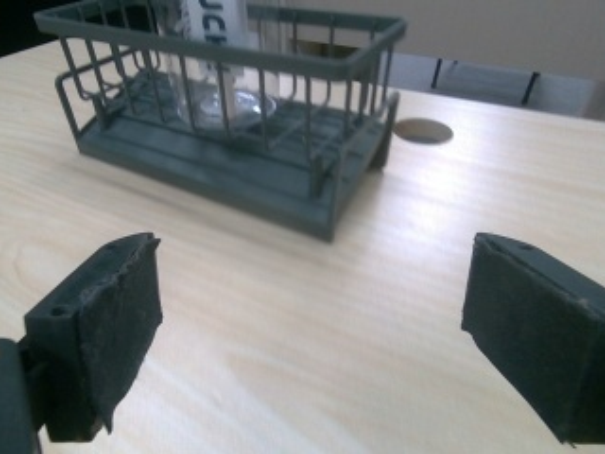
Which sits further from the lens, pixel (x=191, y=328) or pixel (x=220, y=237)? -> pixel (x=220, y=237)
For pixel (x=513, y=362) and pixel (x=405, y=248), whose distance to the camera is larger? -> pixel (x=405, y=248)
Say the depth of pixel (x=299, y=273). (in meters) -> 0.231
